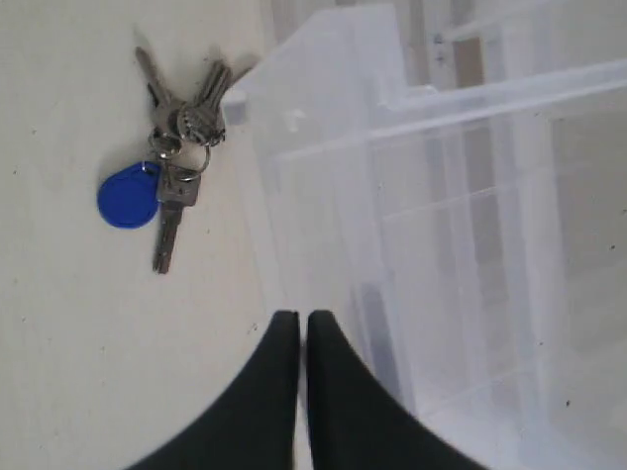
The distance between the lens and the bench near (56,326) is 248 mm.
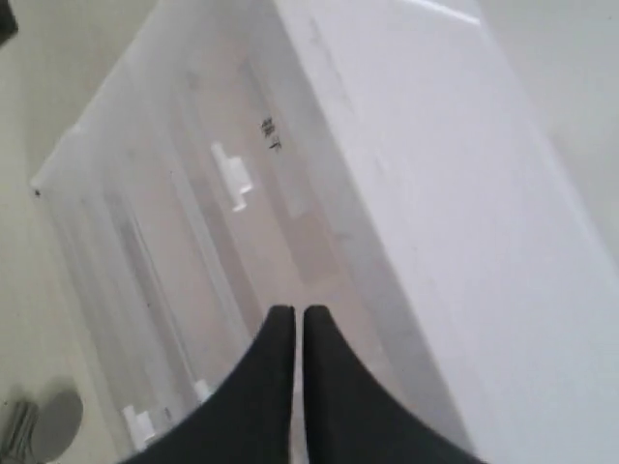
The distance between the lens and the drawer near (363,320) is 162 mm.
